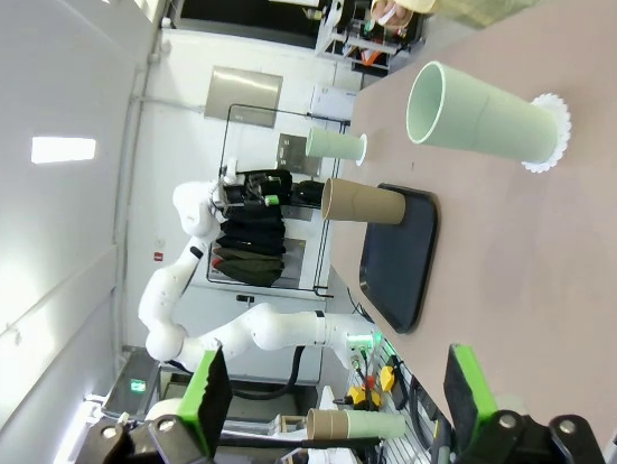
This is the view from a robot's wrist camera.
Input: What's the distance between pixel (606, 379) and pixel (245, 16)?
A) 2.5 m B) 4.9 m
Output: B) 4.9 m
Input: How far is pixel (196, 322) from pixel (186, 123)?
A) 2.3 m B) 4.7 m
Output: A) 2.3 m
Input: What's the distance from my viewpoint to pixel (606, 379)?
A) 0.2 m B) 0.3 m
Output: B) 0.3 m
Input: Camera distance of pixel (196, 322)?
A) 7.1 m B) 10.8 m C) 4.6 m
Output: C) 4.6 m
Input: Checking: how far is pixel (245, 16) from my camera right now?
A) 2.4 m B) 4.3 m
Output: B) 4.3 m
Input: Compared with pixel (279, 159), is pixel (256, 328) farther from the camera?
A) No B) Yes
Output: A) No
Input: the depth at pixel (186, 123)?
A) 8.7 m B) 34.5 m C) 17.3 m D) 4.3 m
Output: D) 4.3 m
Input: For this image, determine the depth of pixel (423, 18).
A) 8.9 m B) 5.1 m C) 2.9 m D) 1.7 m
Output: C) 2.9 m
